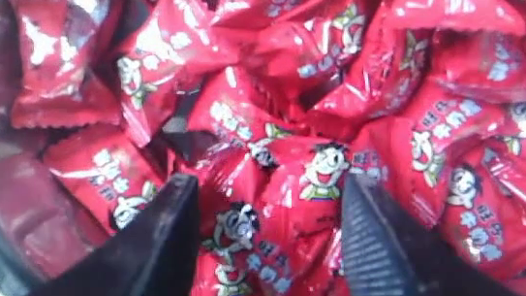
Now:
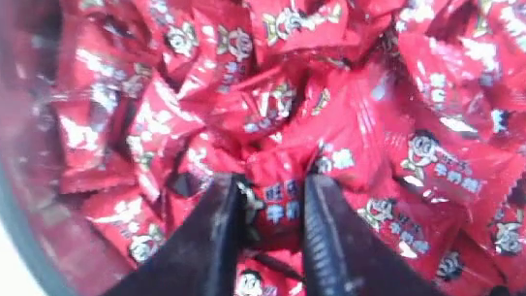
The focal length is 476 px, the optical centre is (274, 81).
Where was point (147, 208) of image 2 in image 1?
[142, 160]
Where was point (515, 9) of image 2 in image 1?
out of view
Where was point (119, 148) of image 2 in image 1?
[104, 73]
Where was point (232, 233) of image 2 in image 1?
on the gripper
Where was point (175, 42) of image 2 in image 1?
out of view
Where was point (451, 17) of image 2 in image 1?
out of view
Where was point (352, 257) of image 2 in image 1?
on the gripper
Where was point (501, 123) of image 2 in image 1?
out of view
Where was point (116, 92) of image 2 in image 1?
out of view
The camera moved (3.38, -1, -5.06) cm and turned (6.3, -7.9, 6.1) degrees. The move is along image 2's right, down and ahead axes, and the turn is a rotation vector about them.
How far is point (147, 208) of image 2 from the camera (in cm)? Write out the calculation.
In image 1: (142, 160)
Lens distortion: small
Corrected for the turn = (142, 160) rotated by (-6.3, 7.9, -6.1) degrees = (220, 222)
Shift in x = 220 - 147 = 73 px
Pixels from centre = 220 - 274 = -54 px
Depth = (focal length · move right - pixels from centre · move ahead) / shift = (476 · 3.38 - (-54) · (-5.06)) / 73 = (1608.88 - 273.24) / 73 = 1335.64 / 73 = 18.3 cm
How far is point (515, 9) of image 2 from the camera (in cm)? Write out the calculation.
In image 1: out of view, so can't triangulate
Estimated depth ≈ 13.9 cm
